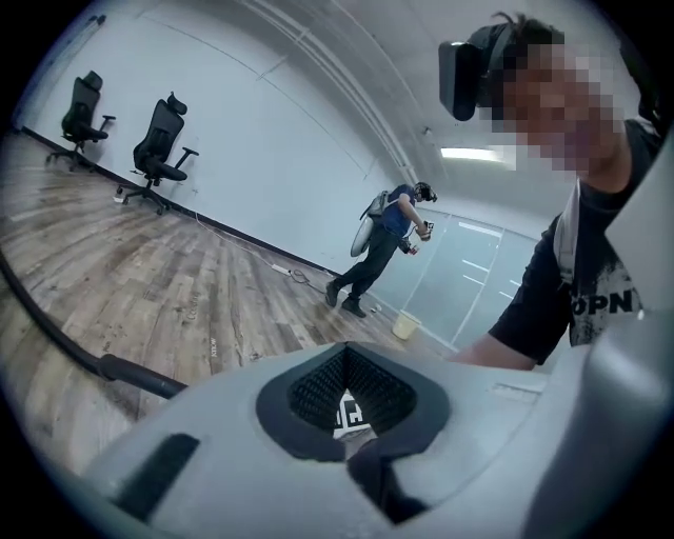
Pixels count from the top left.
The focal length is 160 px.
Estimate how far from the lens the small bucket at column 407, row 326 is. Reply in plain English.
The camera depth at the small bucket at column 407, row 326 is 5.2 feet.
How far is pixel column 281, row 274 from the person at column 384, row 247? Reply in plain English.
From pixel column 281, row 274 to the person at column 384, row 247 it is 3.6 feet.
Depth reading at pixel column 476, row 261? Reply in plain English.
Pixel column 476, row 261 is at a depth of 7.6 feet.
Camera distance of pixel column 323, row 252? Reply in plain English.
Relative to the camera, pixel column 323, row 252 sits at a depth of 9.9 feet.
